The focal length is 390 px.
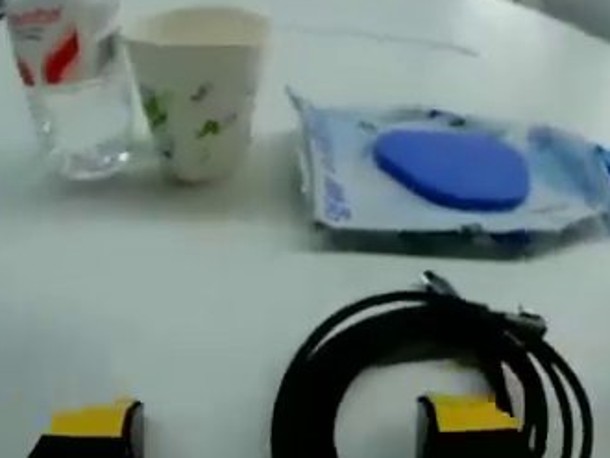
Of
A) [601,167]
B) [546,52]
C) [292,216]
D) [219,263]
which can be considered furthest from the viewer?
[546,52]

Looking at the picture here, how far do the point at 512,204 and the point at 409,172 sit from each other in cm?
6.7

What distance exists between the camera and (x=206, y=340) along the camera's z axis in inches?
5.74

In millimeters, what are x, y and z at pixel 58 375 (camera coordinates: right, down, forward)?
(-96, 58, 124)

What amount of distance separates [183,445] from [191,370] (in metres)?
0.030

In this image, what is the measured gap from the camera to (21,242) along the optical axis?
165 mm

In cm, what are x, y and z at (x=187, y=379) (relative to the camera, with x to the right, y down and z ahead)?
(-4.3, 5.6, 13.4)

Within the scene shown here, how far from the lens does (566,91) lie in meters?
0.410

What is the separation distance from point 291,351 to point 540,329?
0.108 meters

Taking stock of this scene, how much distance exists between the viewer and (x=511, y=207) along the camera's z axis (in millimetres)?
210

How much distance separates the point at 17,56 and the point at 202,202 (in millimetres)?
126

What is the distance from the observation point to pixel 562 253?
20.1 centimetres

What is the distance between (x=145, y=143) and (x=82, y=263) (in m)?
0.097

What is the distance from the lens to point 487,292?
6.94 inches

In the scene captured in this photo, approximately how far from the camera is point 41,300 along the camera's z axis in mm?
146

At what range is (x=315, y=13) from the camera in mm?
457

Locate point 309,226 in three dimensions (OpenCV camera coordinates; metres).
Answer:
(0.002, -0.001, 0.194)

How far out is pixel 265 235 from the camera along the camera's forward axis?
0.187m

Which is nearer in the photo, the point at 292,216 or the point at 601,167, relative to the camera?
the point at 292,216

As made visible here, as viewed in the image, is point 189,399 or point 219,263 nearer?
point 189,399

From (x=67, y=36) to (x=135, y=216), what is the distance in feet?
0.321

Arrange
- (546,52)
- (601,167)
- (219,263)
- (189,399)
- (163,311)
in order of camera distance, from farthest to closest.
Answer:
(546,52), (601,167), (219,263), (163,311), (189,399)

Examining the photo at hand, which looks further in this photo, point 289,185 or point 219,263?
point 289,185
